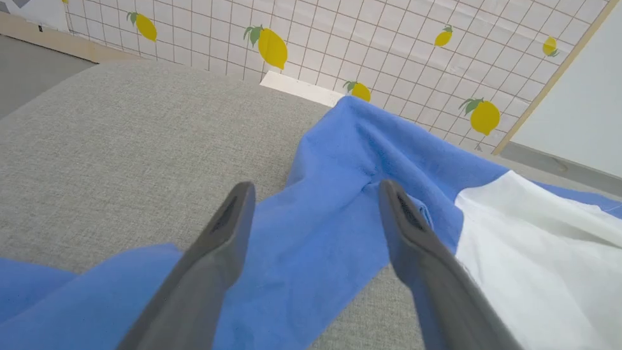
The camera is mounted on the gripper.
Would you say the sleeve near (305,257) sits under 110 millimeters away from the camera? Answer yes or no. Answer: No
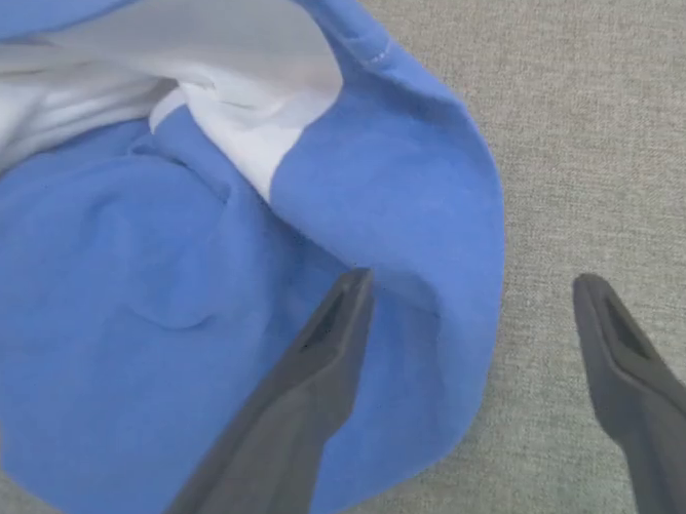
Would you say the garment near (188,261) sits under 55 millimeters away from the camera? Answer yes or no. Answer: No
